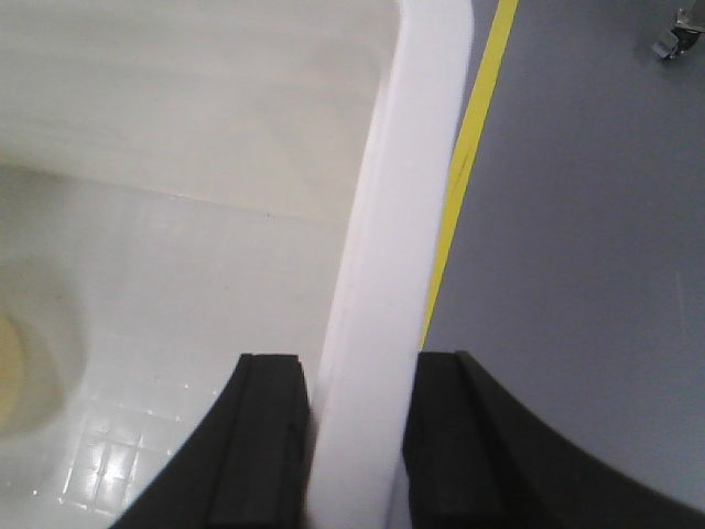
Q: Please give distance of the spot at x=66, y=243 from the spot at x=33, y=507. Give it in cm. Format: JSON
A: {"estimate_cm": 15.3}
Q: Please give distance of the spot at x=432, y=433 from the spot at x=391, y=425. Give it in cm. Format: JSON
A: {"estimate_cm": 0.8}
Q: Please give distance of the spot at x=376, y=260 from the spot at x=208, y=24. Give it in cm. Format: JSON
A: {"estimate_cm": 11.2}
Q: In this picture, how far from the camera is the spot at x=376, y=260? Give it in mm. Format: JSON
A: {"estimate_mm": 110}
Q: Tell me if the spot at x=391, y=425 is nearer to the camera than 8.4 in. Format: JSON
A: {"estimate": true}
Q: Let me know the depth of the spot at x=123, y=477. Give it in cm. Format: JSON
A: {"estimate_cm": 29.4}
